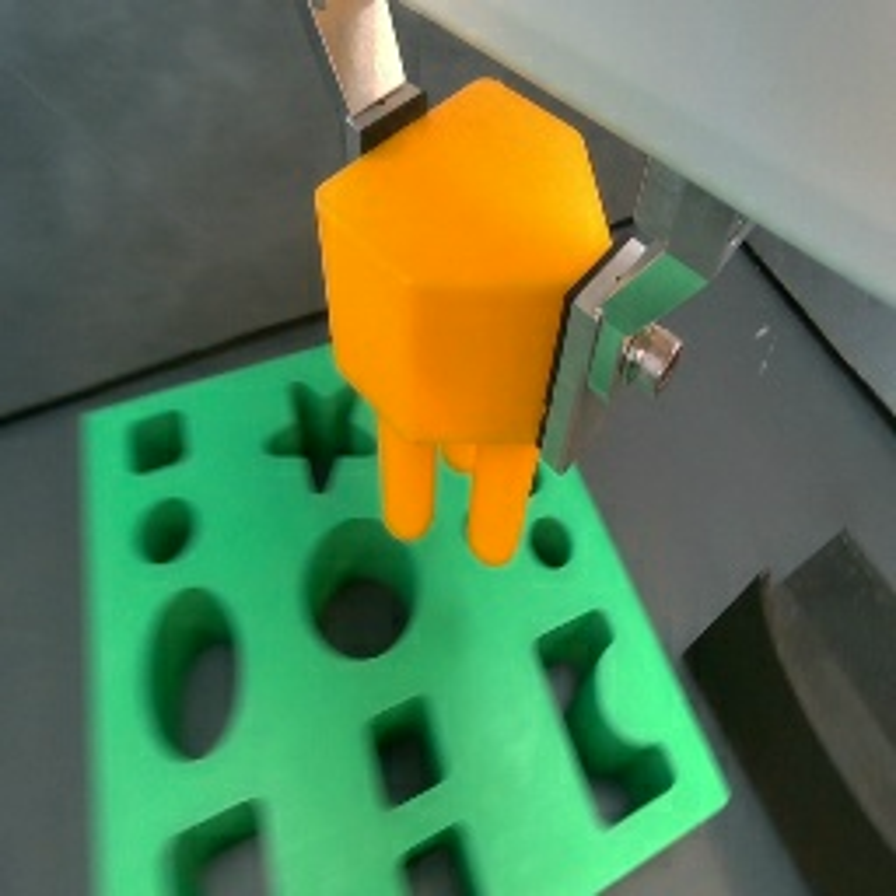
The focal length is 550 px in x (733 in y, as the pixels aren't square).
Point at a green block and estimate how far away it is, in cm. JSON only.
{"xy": [547, 736], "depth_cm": 22.2}
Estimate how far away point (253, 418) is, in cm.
27.8
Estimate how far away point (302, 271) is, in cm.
36.9
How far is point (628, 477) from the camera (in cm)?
34.8
